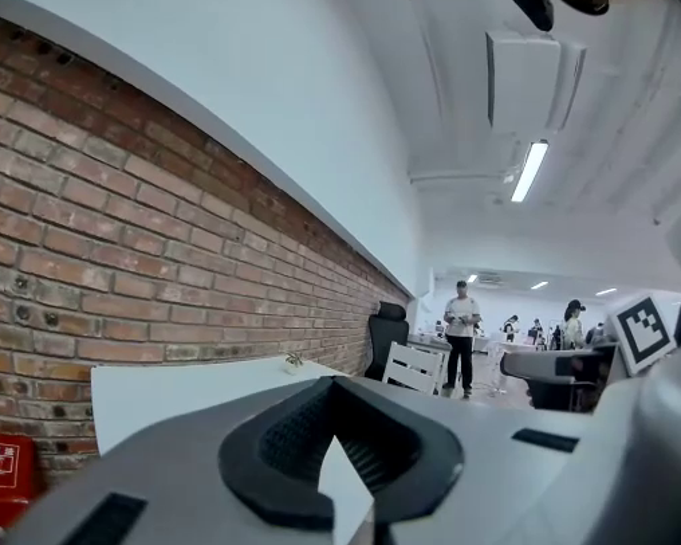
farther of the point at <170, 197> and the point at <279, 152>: point at <279, 152>
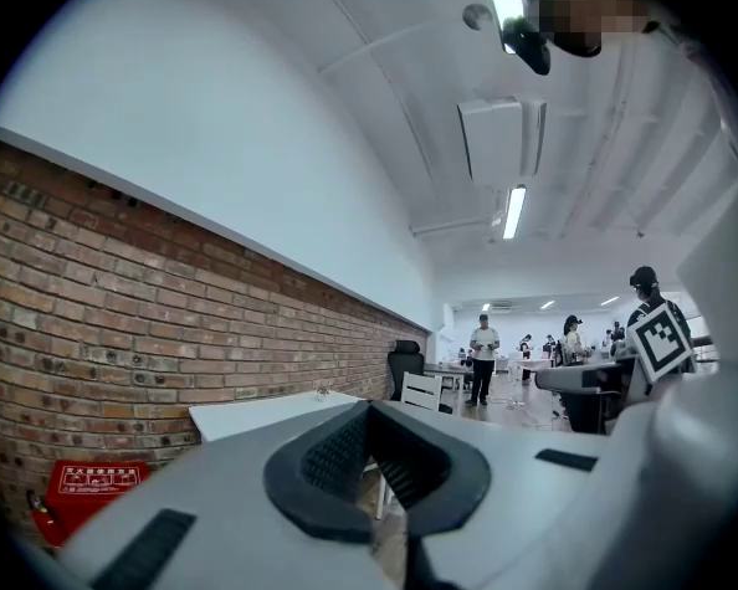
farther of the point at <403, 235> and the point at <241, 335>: point at <403, 235>
